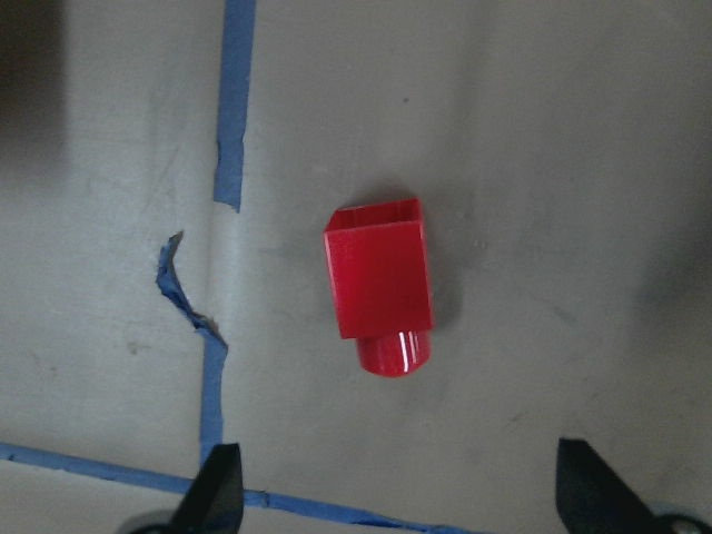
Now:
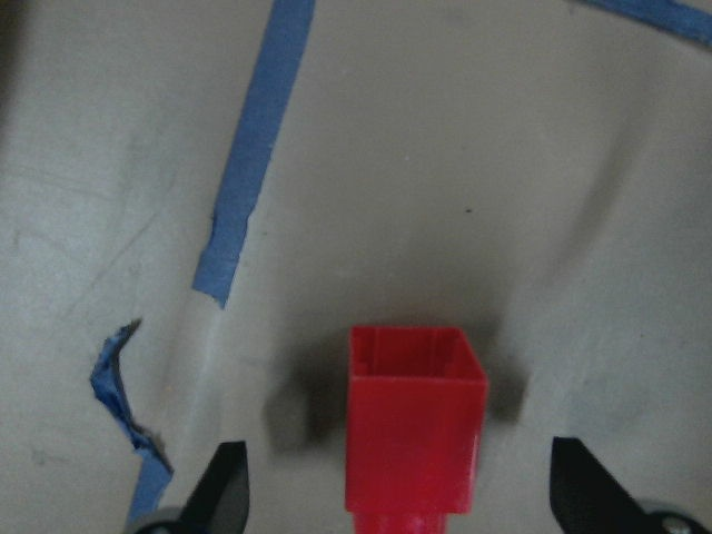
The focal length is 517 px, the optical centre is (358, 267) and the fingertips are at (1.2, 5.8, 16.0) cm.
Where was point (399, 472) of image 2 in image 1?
[375, 301]
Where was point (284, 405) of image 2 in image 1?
[298, 281]
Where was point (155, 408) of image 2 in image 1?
[205, 298]
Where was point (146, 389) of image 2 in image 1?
[196, 284]
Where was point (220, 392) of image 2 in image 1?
[249, 278]
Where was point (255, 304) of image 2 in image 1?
[260, 205]
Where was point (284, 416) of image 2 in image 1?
[300, 290]
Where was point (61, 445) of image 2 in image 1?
[145, 336]
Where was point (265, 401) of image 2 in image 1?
[283, 280]
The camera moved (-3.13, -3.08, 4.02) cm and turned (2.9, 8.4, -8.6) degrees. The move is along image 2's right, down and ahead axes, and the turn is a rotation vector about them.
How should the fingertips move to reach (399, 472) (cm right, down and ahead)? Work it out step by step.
In image 1: (375, 301)
Lens distortion: small
With the camera's turn undone = (375, 301) rotated by (-2.9, -8.4, 8.6) degrees = (292, 324)
Disparity in y = 324 - 472 = -148 px
Pixels from centre = 324 - 267 = 57 px
Depth = (focal length × move down - pixels from centre × move ahead) / disparity = (517 × (-3.08) - 57 × 4.02) / (-148) = (-1592.36 - 229.14) / (-148) = -1821.5 / (-148) = 12.3 cm
Right of the camera = (x - centre x) × depth / focal length = (399 - 358) × 12.3 / 517 = 1.0 cm
Down from the camera = (y - centre y) × depth / focal length = (472 - 267) × 12.3 / 517 = 4.9 cm
From the fingertips = (right, down, depth) - fingertips = (1.0, 4.9, 12.3) - (1.2, 5.8, 16.0) = (-0.2, -0.9, -3.7) cm
Would closing now pinch that exact spot? maybe
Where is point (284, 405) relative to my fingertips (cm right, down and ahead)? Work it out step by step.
In image 1: (298, 281)
Lens distortion: small
With the camera's turn undone = (298, 281) rotated by (-2.9, -8.4, 8.6) degrees = (216, 293)
Disparity in y = 293 - 405 = -112 px
Pixels from centre = 293 - 267 = 26 px
Depth = (focal length × move down - pixels from centre × move ahead) / disparity = (517 × (-3.08) - 26 × 4.02) / (-112) = (-1592.36 - 104.52) / (-112) = -1696.88 / (-112) = 15.2 cm
Right of the camera = (x - centre x) × depth / focal length = (284 - 358) × 15.2 / 517 = -2.2 cm
Down from the camera = (y - centre y) × depth / focal length = (405 - 267) × 15.2 / 517 = 4.1 cm
From the fingertips = (right, down, depth) - fingertips = (-2.2, 4.1, 15.2) - (1.2, 5.8, 16.0) = (-3.4, -1.7, -0.8) cm
Would closing now pinch that exact spot? no
